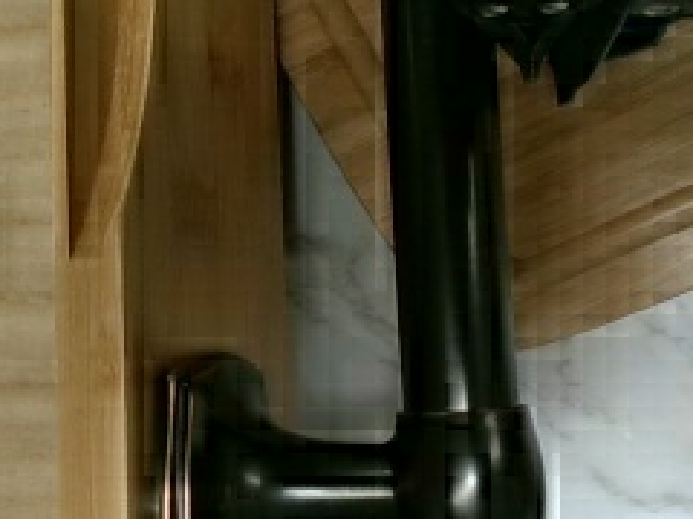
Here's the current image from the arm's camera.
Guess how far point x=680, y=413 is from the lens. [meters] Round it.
Around 0.24 meters.
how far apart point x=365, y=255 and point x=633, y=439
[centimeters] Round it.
Somewhere around 9 centimeters.
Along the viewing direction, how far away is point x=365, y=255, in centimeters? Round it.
Somewhere near 26 centimeters.
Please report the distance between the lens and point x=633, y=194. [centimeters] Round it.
Around 23 centimeters.
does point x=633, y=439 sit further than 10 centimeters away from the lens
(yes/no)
Yes
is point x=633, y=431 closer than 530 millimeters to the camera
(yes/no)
Yes
